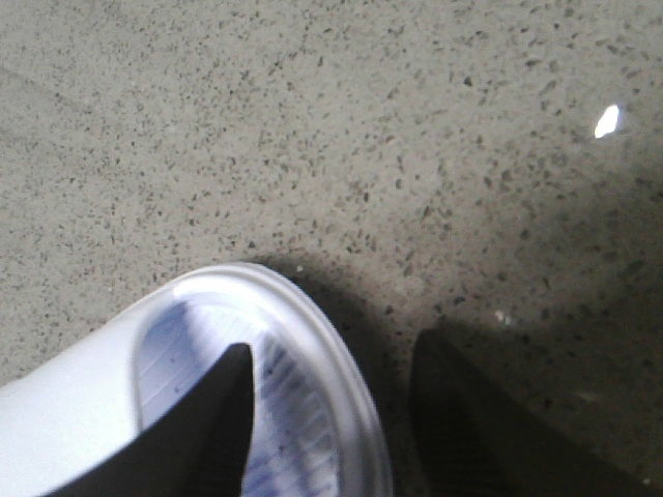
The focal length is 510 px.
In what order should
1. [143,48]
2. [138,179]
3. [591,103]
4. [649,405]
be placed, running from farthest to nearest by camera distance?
[143,48] > [138,179] > [591,103] > [649,405]

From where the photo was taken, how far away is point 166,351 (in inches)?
5.66

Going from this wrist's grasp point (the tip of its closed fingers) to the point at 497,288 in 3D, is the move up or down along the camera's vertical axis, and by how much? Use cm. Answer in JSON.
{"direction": "up", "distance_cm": 1.9}

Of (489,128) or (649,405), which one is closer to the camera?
(649,405)

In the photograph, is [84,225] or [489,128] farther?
[84,225]

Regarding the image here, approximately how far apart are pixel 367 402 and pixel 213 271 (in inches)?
2.48

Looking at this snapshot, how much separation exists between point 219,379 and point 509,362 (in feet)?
0.222

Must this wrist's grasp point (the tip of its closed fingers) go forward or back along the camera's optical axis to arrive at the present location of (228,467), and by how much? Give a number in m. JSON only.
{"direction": "back", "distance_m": 0.031}

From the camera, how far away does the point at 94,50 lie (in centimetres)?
25.2

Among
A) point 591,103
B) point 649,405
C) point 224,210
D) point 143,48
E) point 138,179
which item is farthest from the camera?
point 143,48

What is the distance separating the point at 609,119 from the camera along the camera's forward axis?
12.1 centimetres

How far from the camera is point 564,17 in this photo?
5.24 inches

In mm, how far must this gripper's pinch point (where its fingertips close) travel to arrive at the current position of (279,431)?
26

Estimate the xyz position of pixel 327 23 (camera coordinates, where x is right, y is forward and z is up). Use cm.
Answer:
(-0.3, 17.6, 7.4)

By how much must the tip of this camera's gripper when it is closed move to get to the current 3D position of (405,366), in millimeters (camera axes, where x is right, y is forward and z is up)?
(18, 15, -2)

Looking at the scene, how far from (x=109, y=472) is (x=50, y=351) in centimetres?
17.2

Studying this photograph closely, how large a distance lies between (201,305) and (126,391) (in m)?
0.031

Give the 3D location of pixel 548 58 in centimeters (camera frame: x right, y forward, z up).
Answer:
(5.5, 13.3, 4.7)

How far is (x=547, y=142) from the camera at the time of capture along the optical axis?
12.8cm

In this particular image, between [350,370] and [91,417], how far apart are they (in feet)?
0.225

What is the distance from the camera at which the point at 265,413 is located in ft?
0.436

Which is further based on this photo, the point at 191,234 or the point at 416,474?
the point at 191,234

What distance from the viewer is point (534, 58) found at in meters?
0.135

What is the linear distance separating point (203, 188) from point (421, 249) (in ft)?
0.299

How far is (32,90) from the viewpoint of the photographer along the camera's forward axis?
0.276 metres

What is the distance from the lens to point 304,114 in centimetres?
17.2

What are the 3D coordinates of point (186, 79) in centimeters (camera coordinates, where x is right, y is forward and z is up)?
(-6.1, 20.9, 6.5)
